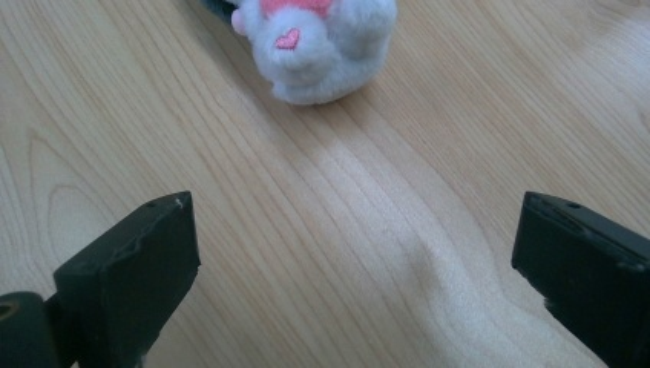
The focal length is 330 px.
Query: How much further away from here is the point at (554, 75) than the point at (405, 238), in millimetres? Roughly is fine.
Result: 24 mm
Query: The point at (184, 164) is how far from the camera, in millimetres? Roughly is fine.
Result: 145 mm
Query: From the camera, how far is the point at (28, 154), in millimetres? Roughly is fine.
Result: 146 mm
Query: Could you estimate how far the point at (250, 348) is from the camera, in millimetres? Roughly is fine.
Result: 125 mm
Query: What's the camera depth reading for the point at (278, 249), in millimetres? Roughly is fine.
Result: 135 mm
Query: Tell me how far into the scene the point at (333, 128) sits, measured from the camera. (in millimetres) Roughly is fine.
Result: 151 mm
